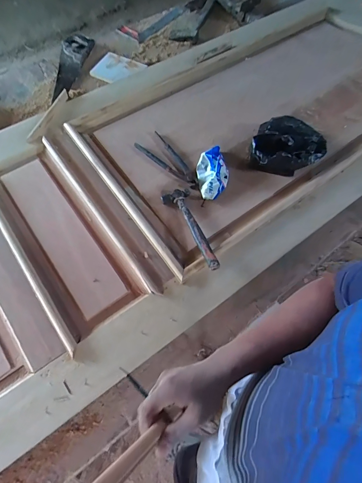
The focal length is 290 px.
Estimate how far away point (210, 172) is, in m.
0.748
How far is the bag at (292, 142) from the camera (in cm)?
78.8
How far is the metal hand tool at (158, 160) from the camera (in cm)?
79.7
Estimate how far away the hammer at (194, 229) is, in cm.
69.8
